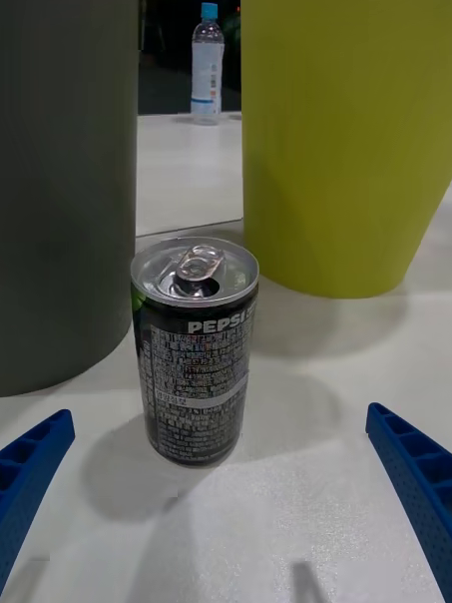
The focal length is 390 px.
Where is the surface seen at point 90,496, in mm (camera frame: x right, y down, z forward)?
(-64, 92, 181)

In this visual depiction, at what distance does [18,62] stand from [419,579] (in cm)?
25.6

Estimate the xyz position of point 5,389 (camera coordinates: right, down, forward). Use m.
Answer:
(-0.127, 0.051, 0.223)

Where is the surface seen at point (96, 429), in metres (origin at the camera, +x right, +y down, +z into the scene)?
(-0.071, 0.070, 0.212)

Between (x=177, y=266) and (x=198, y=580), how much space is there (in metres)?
0.128

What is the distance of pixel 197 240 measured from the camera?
180mm

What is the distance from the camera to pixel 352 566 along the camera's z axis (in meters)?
0.162

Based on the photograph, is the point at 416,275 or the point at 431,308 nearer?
the point at 431,308

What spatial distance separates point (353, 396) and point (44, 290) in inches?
7.37

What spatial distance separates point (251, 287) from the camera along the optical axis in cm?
15.2

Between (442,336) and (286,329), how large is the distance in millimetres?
117

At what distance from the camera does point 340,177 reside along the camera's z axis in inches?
10.41

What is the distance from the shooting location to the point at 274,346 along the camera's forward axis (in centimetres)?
27.5

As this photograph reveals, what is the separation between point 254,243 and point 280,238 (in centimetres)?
3.6

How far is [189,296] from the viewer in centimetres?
15.0

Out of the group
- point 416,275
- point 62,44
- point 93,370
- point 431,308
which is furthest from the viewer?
point 416,275

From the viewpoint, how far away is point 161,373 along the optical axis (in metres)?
0.163

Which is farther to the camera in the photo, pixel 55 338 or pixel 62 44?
pixel 55 338

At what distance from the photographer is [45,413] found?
0.219 m

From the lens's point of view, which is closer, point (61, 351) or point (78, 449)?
point (78, 449)

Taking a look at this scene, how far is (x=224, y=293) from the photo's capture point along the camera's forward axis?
150mm

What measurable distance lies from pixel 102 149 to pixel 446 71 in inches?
7.66

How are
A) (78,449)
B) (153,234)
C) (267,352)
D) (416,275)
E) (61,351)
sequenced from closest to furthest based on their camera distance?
(78,449)
(61,351)
(267,352)
(416,275)
(153,234)
